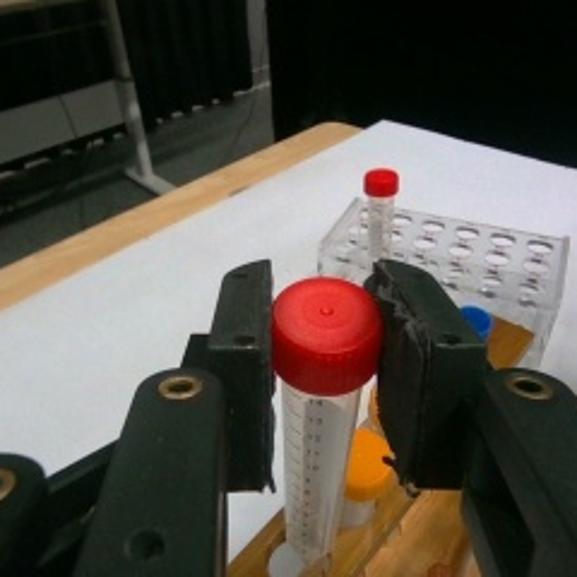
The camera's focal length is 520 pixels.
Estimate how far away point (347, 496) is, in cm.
16.5
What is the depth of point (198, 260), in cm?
48.6
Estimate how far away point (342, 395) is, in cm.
9.3
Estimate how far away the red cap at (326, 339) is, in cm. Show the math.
Actual span ≈ 2.2 cm
Edge pixels: (326, 277), (326, 395)
Span in pixels = 395 - 277 = 118 px
Depth = focal length · actual span / span in pixels = 520 · 2.2 / 118 = 9.7 cm
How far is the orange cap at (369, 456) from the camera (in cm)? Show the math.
Actual span ≈ 2.1 cm
Edge pixels: (369, 431), (369, 498)
Span in pixels = 498 - 431 = 67 px
Depth = focal length · actual span / span in pixels = 520 · 2.1 / 67 = 16.3 cm
